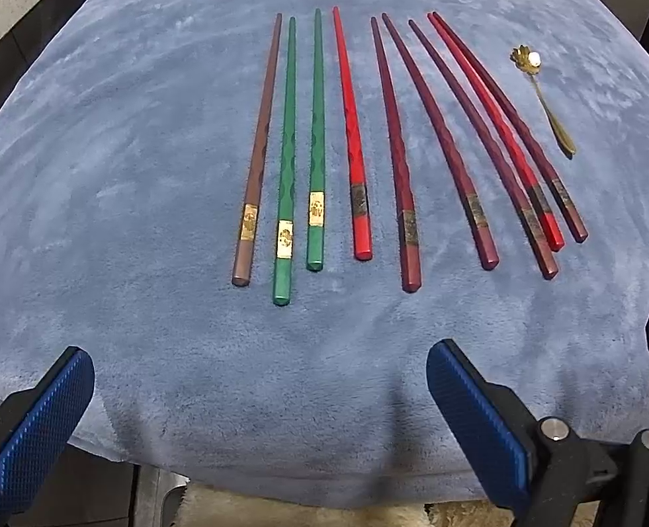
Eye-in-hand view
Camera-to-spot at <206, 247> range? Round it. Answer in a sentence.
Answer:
That's 18 centimetres.
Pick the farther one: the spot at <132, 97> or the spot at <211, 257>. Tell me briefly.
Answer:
The spot at <132, 97>, I'd say.
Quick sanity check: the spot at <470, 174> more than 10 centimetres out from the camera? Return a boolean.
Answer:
true
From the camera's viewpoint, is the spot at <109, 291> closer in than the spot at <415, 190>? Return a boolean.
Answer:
true
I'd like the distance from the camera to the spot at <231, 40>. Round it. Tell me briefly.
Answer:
Depth: 27 centimetres.
